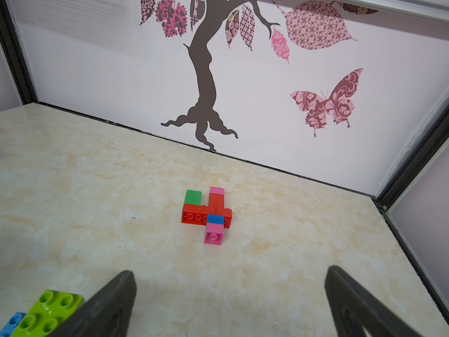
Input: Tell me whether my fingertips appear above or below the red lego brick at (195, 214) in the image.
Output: below
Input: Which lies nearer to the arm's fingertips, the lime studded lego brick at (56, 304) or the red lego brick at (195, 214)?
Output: lime studded lego brick
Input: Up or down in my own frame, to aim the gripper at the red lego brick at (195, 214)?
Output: down
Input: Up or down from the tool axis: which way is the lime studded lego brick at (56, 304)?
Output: down
